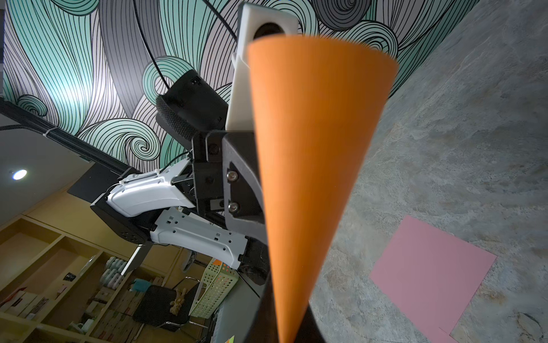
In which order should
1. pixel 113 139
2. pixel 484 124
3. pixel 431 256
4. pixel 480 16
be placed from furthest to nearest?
1. pixel 113 139
2. pixel 480 16
3. pixel 484 124
4. pixel 431 256

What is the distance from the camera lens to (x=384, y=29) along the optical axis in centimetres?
51.2

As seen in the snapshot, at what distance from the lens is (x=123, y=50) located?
1.759 feet

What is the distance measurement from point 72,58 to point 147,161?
32.9 centimetres

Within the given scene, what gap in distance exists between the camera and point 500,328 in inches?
7.32

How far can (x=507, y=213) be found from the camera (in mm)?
224

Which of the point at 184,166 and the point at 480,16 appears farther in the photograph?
the point at 480,16

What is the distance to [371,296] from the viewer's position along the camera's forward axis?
1.009 feet

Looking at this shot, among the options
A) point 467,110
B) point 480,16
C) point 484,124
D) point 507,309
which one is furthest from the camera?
point 480,16

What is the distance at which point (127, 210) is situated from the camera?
1.117 feet

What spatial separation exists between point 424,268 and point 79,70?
92.8 cm

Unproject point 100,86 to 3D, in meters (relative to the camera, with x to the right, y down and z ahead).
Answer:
(-0.542, -0.234, 0.582)

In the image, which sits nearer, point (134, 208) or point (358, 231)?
point (134, 208)

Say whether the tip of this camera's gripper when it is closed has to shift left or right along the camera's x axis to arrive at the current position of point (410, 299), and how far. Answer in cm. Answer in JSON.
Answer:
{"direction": "right", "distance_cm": 17.8}

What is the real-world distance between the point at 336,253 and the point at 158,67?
663mm

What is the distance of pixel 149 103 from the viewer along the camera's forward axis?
23.77 inches

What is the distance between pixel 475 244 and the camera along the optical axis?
0.234 meters

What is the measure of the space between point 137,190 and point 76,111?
1.844 ft

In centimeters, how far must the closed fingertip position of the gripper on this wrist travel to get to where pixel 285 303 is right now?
4.1

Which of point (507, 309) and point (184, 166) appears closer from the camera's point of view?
point (507, 309)

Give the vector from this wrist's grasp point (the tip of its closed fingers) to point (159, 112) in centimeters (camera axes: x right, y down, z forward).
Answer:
(-12.7, -10.6, 10.8)

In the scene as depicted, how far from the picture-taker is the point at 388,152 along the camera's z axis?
0.439 m

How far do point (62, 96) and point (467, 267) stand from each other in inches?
40.19

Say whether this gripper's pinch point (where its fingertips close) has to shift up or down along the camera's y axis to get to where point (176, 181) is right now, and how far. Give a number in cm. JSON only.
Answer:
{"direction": "up", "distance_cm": 3.4}

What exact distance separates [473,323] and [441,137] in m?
0.264

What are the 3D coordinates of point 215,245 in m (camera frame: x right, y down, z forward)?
(-0.137, 0.154, 0.416)

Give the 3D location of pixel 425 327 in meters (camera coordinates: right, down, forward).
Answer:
(0.178, 0.180, 0.233)
